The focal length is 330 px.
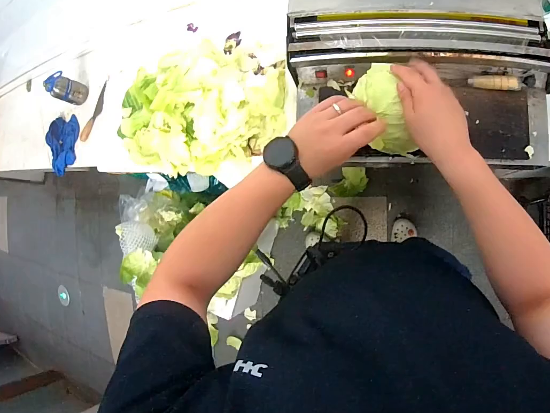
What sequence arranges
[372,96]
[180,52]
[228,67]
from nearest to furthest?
[372,96]
[228,67]
[180,52]

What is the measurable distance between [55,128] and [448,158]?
125.9 centimetres

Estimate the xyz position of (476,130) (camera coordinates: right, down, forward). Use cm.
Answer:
(34.0, -12.4, 46.9)

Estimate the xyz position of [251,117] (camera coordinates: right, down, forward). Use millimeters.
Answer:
(-53, -190, 690)

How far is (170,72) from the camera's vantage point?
0.727 metres

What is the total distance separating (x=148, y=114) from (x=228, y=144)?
0.229m

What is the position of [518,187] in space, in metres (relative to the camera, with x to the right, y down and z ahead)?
(1.121, -0.064, 1.206)

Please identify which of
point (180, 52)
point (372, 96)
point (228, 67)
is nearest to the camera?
point (372, 96)

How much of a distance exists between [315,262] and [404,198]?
3.344 feet

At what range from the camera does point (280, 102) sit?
65.7 cm

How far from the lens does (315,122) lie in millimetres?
393

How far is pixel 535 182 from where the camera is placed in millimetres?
1205

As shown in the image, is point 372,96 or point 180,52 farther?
point 180,52

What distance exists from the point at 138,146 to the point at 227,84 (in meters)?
0.266

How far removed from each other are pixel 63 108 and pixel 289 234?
115.7 centimetres

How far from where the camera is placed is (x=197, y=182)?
1.280m

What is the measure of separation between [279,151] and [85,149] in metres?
0.843

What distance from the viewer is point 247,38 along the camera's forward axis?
2.349 feet

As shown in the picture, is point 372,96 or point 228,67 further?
point 228,67

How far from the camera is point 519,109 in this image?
442 millimetres

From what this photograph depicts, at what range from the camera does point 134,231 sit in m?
1.233

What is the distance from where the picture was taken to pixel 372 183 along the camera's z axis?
1409mm
